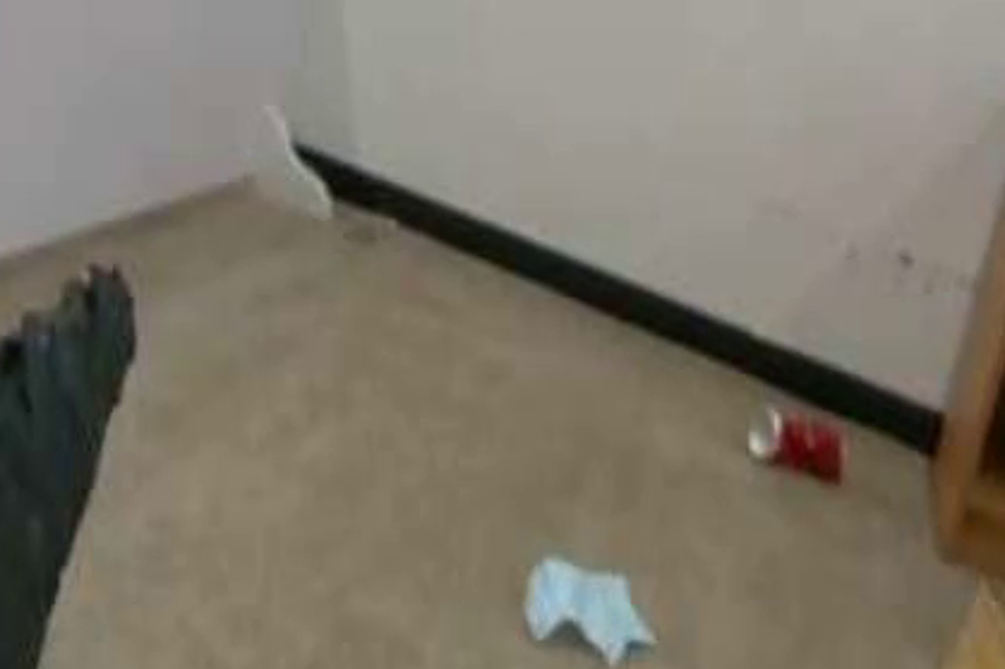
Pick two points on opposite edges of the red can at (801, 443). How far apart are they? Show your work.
Physical size ~ 11.8 cm
Edges: (750, 428), (842, 456)
Apparent size = sqrt((842 - 750)**2 + (456 - 428)**2) = 96 px
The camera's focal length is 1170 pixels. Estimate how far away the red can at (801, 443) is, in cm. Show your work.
Distance from the camera = focal length * physical size / apparent size = 1170 * 11.8 / 96 = 143.8 cm
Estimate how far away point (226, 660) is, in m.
0.878
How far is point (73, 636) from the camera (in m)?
0.852
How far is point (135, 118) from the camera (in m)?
1.478
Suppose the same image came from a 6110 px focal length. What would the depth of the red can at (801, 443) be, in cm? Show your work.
Distance from the camera = focal length * physical size / apparent size = 6110 * 11.8 / 96 = 751.0 cm
